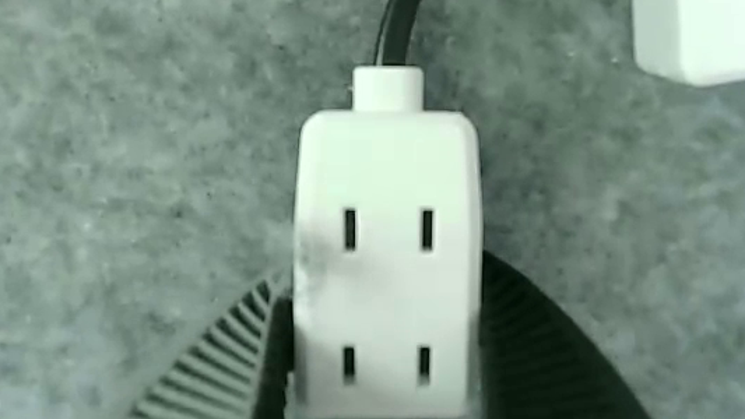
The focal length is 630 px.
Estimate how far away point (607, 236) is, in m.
0.132
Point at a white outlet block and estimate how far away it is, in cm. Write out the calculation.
Position in the image: (387, 206)
Endpoints: (387, 67), (387, 418)
Span in pixels = 418 - 67 = 351 px
Real span ≈ 5.5 cm
Depth = focal length × real span / span in pixels = 630 × 5.5 / 351 = 9.9 cm
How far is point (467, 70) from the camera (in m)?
0.119
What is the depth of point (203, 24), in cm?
11.2
